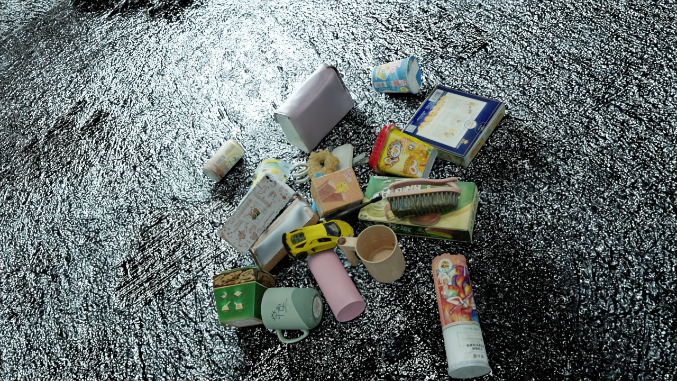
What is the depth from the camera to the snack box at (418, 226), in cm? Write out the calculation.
Opposite edges: (363, 198), (476, 212)
Real size across the view ≈ 24.6 cm
Size in the image = sqrt((476 - 363)^2 + (212 - 198)^2) = 114 px
Focal length ≈ 490 px
Depth = focal length * real size / size in the image = 490 * 24.6 / 114 = 105.7 cm
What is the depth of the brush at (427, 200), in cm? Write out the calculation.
Opposite edges: (386, 198), (460, 189)
Real size across the view ≈ 15.1 cm
Size in the image = sqrt((460 - 386)^2 + (198 - 189)^2) = 75 px
Depth = focal length * real size / size in the image = 490 * 15.1 / 75 = 98.7 cm
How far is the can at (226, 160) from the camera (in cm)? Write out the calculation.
Opposite edges: (240, 143), (208, 177)
Real size across the view ≈ 12.7 cm
Size in the image = sqrt((240 - 208)^2 + (177 - 143)^2) = 47 px
Depth = focal length * real size / size in the image = 490 * 12.7 / 47 = 132.4 cm
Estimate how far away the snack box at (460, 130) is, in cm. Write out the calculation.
Opposite edges: (484, 97), (439, 158)
Real size across the view ≈ 18.0 cm
Size in the image = sqrt((484 - 439)^2 + (158 - 97)^2) = 76 px
Depth = focal length * real size / size in the image = 490 * 18.0 / 76 = 116.1 cm
